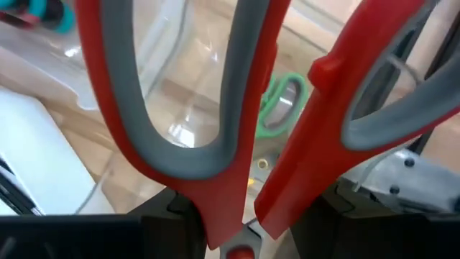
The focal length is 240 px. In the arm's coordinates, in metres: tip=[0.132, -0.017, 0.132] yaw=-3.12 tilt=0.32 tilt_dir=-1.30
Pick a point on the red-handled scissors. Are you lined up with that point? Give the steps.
Red-handled scissors: at (237, 123)
Where the gripper would land: (251, 167)
Offset right in the image ≈ -0.004 m
Offset up in the image ≈ 0.022 m
Image right, in the arm's axes = (cos(yaw), sin(yaw)) = (cos(-3.12), sin(-3.12)) = (-1.000, -0.022)
Image up, in the arm's axes = (-sin(yaw), cos(yaw)) = (0.022, -1.000)
Move = offset right × image right + offset up × image up = -0.004 × (-1.000, -0.022) + 0.022 × (0.022, -1.000) = (0.004, -0.022) m
New position = tip + move = (0.132, -0.017) + (0.004, -0.022) = (0.136, -0.039) m
Distance to move = √(0.004² + (-0.022)²) = 0.022 m
Lined up (within 0.02 m)? 0.022 ≥ 0.02, so no
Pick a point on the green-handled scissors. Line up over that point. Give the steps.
Green-handled scissors: at (277, 108)
Where the gripper would land: (251, 167)
Offset right in the image ≈ 0.030 m
Offset up in the image ≈ 0.032 m
Image right, in the arm's axes = (cos(yaw), sin(yaw)) = (cos(-3.12), sin(-3.12)) = (-1.000, -0.022)
Image up, in the arm's axes = (-sin(yaw), cos(yaw)) = (0.022, -1.000)
Move = offset right × image right + offset up × image up = 0.030 × (-1.000, -0.022) + 0.032 × (0.022, -1.000) = (-0.029, -0.033) m
New position = tip + move = (0.132, -0.017) + (-0.029, -0.033) = (0.103, -0.050) m
Distance to move = √((-0.029)² + (-0.033)²) = 0.044 m
Lined up to begin with (within 0.02 m)? 0.044 ≥ 0.02, so no
